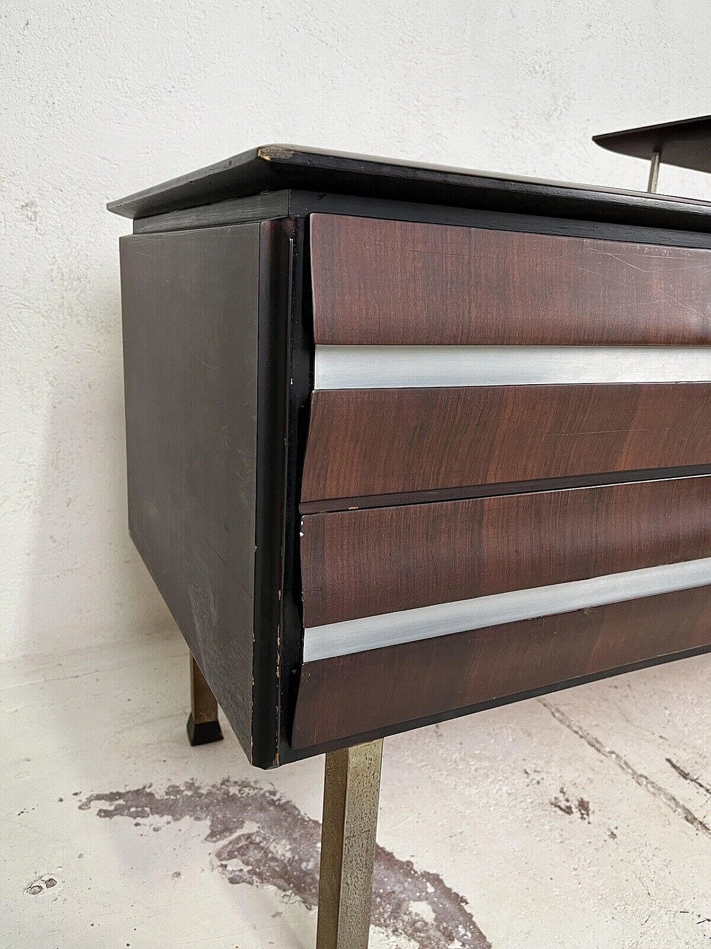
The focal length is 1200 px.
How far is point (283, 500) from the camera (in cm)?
81.8
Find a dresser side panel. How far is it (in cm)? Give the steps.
Position in the image: (196, 440)
Edges: (181, 232), (249, 755)
Size in pixels = sqrt((249 - 181)^2 + (755 - 232)^2) = 527 px
Physical size ≈ 41.0 cm
Distance from the camera = focal length * physical size / size in pixels = 1200 * 41.0 / 527 = 93.4 cm
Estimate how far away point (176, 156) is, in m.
1.366
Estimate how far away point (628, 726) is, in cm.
132.6
